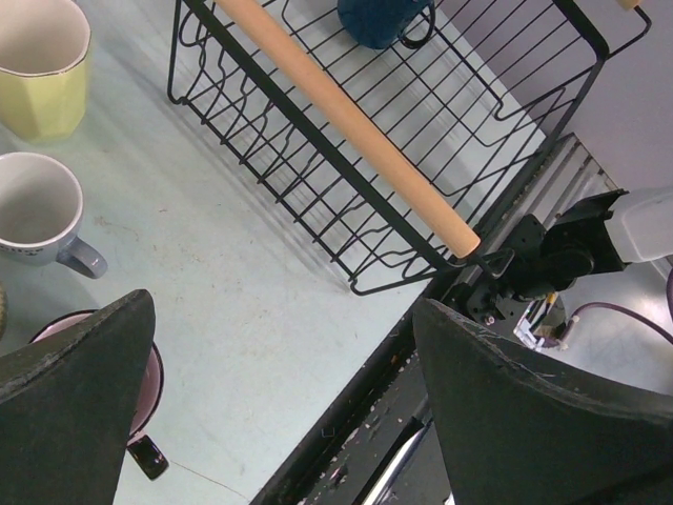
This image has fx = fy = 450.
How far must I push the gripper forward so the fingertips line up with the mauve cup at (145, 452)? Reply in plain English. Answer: Approx. 0.5 centimeters.
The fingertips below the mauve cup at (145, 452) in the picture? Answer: No.
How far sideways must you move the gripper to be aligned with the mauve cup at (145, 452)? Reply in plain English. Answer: For the mauve cup at (145, 452): 9.0 centimeters to the left.
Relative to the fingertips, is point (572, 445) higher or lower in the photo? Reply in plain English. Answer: In the photo, point (572, 445) appears lower than the fingertips.
